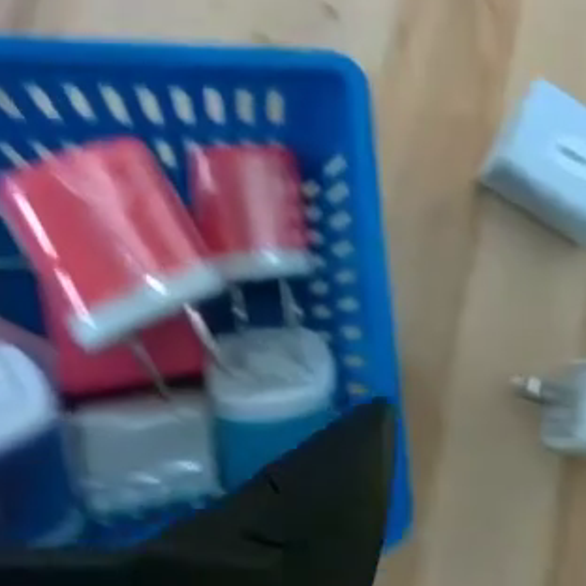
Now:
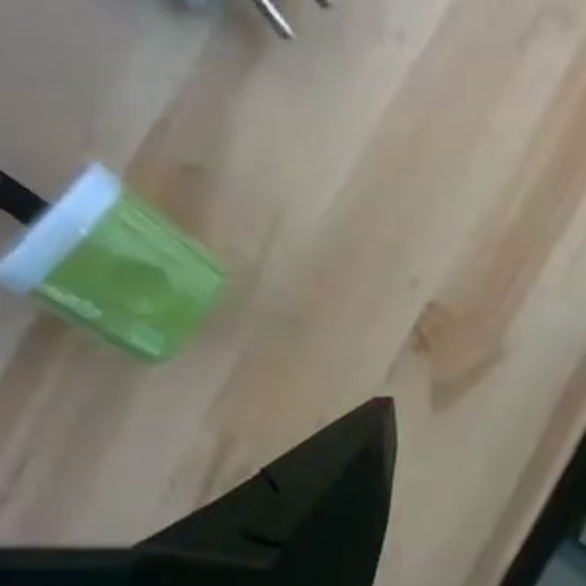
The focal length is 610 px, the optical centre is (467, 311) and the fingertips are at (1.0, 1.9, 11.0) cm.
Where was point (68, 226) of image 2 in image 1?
out of view
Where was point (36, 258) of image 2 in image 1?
out of view
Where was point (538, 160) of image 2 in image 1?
out of view
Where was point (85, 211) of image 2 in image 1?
out of view
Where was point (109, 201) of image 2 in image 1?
out of view
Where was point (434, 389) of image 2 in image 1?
out of view
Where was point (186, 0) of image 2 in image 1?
[579, 243]
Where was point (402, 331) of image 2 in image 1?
out of view
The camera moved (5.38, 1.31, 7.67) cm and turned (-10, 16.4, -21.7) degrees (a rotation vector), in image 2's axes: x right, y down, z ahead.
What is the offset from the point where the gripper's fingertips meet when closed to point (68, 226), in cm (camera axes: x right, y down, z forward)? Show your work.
Match in image 1: out of view, so can't triangulate
Depth ≈ 11.0 cm
Right of the camera = (x - centre x) × depth / focal length = (68 - 467) × 11.0 / 610 = -7.2 cm
Down from the camera = (y - centre y) × depth / focal length = (226 - 311) × 11.0 / 610 = -1.5 cm
From the fingertips = (right, down, depth) - fingertips = (-7.2, -1.5, 11.0) - (1.0, 1.9, 11.0) = (-8.2, -3.4, 0.0) cm
Would the fingertips close on that exact spot? no
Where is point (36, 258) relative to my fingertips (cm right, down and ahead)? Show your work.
Match in image 1: out of view, so can't triangulate
Depth ≈ 10.7 cm
Right of the camera = (x - centre x) × depth / focal length = (36 - 467) × 10.7 / 610 = -7.6 cm
Down from the camera = (y - centre y) × depth / focal length = (258 - 311) × 10.7 / 610 = -0.9 cm
From the fingertips = (right, down, depth) - fingertips = (-7.6, -0.9, 10.7) - (1.0, 1.9, 11.0) = (-8.6, -2.8, -0.3) cm
Would the fingertips close on that exact spot? no
